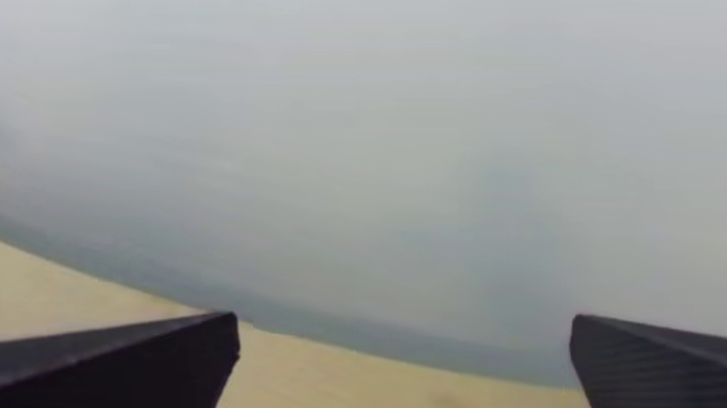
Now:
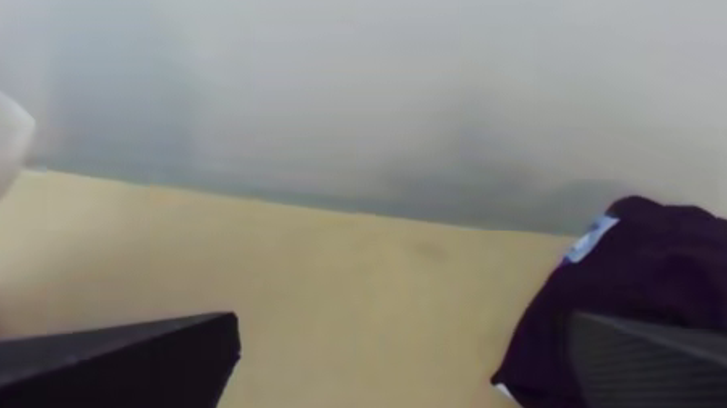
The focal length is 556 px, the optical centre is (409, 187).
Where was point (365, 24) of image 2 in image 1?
[406, 160]
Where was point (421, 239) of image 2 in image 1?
[448, 392]
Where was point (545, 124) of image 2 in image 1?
[584, 272]
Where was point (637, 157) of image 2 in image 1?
[673, 305]
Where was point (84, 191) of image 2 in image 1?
[103, 297]
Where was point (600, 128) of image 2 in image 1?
[639, 277]
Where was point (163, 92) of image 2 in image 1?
[191, 199]
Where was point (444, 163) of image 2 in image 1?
[476, 301]
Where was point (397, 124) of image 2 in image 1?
[431, 261]
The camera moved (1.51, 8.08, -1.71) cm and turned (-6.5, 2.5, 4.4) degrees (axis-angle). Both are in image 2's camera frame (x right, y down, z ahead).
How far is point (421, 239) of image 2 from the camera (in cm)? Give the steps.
In image 1: (448, 392)
Lens distortion: too large to triangulate
Estimated depth: about 52.2 cm
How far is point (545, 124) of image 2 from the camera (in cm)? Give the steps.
In image 1: (584, 272)
Lens distortion: too large to triangulate
Estimated depth: about 60.3 cm
